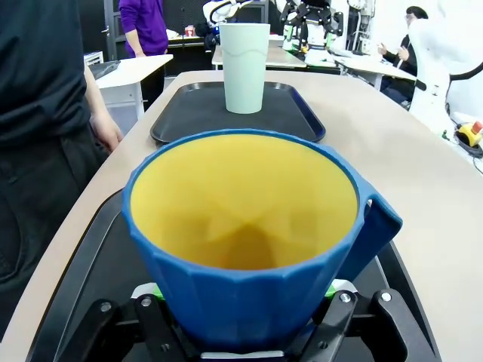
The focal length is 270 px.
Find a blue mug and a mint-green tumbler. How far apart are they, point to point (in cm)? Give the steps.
Blue mug: at (245, 275), depth ≈ 5.9 cm
Mint-green tumbler: at (244, 41), depth ≈ 39.8 cm
Offset in the image plane ≈ 25.2 cm
Depth offset = 39.8 - 5.9 = 33.9 cm
Straight-line distance = √(offset in the image plane² + depth offset²) = √(25.2² + 33.9²) = 42.2 cm
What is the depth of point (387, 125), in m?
0.473
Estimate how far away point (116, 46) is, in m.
3.995
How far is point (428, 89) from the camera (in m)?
0.655
